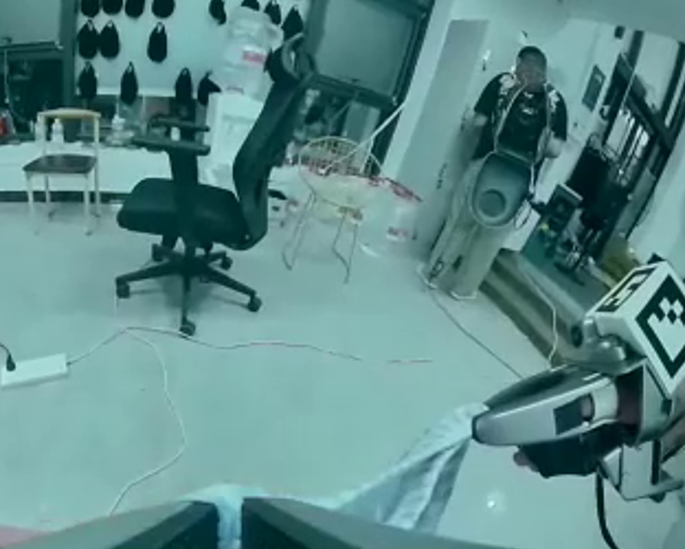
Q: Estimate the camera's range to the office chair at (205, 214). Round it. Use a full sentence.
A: Relative to the camera, the office chair at (205, 214) sits at a depth of 4 ft.
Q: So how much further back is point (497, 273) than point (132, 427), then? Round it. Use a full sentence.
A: Depth-wise, point (497, 273) exceeds point (132, 427) by 8 ft.
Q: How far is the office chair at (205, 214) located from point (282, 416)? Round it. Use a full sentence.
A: A string stretched from the office chair at (205, 214) to point (282, 416) would measure 3 ft.
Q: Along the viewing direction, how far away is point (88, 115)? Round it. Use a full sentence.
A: In this image, the depth of point (88, 115) is roughly 5 ft.
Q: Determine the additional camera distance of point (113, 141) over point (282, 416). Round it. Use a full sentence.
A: Taking point (282, 416) as the reference, point (113, 141) is farther away by 3 ft.
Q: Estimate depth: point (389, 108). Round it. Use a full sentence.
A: Along the camera's viewing axis, point (389, 108) is 10 ft out.
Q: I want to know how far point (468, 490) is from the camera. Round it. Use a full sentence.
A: Point (468, 490) lies at roughly 4 ft from the camera.
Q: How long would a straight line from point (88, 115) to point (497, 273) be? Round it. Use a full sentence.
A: Between point (88, 115) and point (497, 273), the distance is 11 ft.
